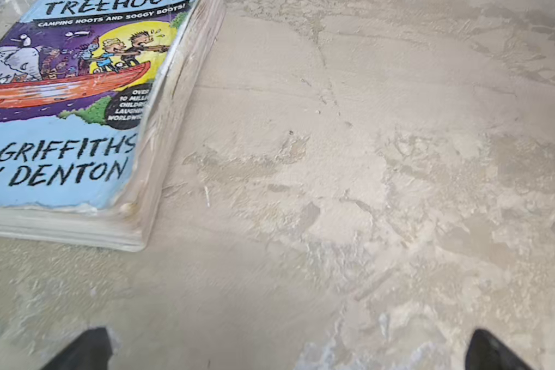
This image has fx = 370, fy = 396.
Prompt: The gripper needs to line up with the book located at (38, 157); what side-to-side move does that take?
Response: Left: 11.3 cm

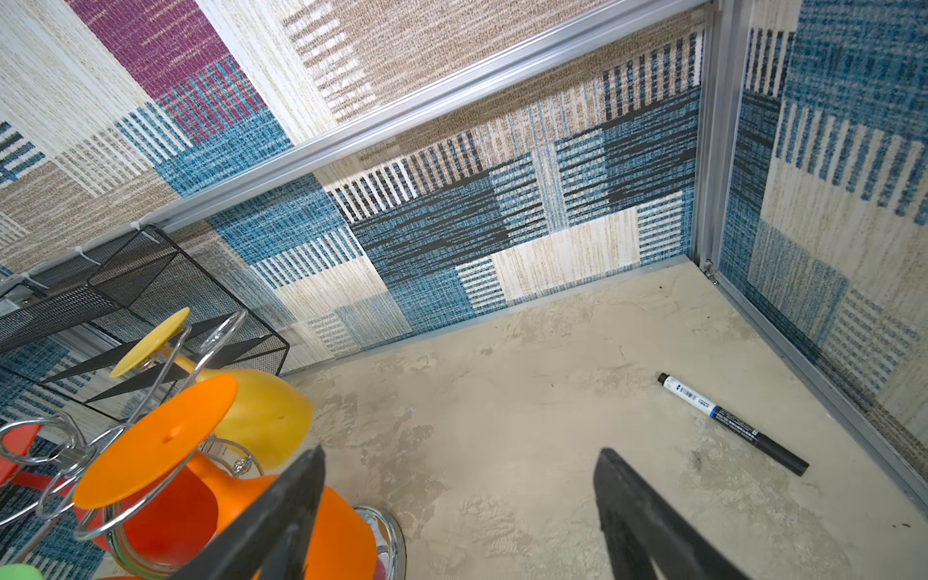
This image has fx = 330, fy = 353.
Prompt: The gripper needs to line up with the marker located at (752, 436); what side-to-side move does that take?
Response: Right: 31.5 cm

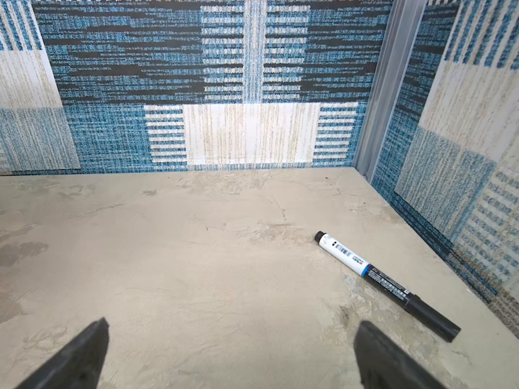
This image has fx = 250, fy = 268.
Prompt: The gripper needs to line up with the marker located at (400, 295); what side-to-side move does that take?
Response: Right: 16.2 cm

